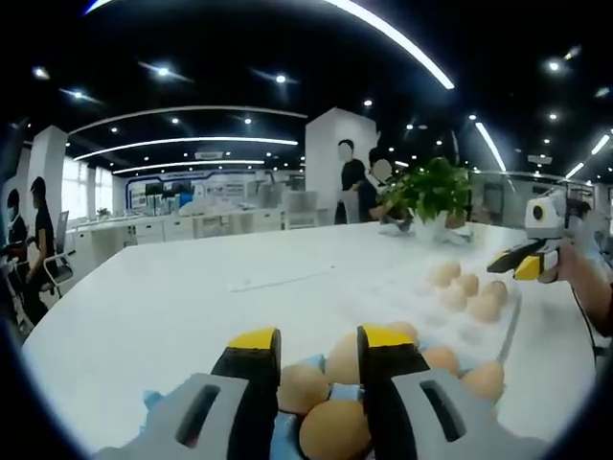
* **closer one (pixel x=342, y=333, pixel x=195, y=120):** pixel x=342, y=333
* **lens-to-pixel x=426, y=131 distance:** 3.68 m
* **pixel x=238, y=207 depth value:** 3.13 m
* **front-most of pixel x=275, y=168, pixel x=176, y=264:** pixel x=176, y=264
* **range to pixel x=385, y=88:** 2.66 m
